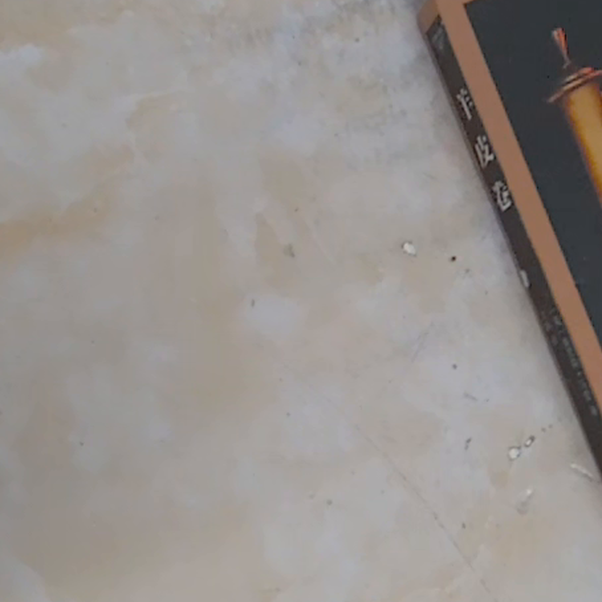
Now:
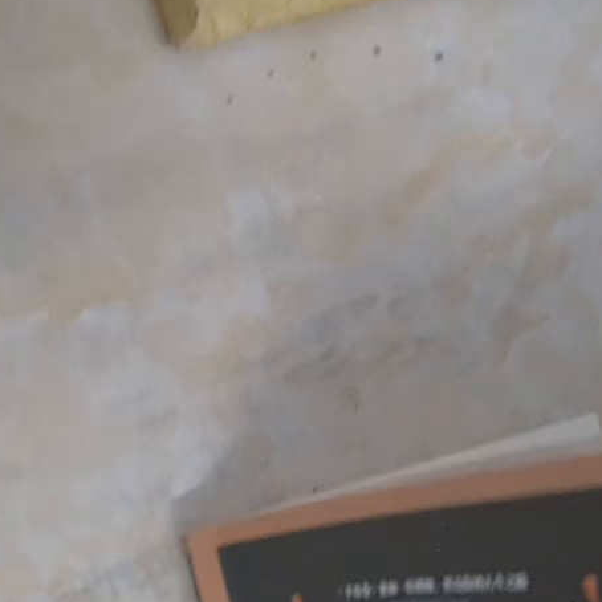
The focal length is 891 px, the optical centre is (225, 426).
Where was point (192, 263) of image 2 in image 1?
out of view
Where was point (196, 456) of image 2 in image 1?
out of view
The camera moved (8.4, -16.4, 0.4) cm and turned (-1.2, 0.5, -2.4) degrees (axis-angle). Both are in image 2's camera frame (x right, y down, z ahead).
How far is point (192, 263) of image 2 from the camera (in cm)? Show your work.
In image 1: out of view, so can't triangulate
Estimated depth ≈ 27.2 cm
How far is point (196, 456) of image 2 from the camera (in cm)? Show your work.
In image 1: out of view, so can't triangulate
Estimated depth ≈ 26.7 cm
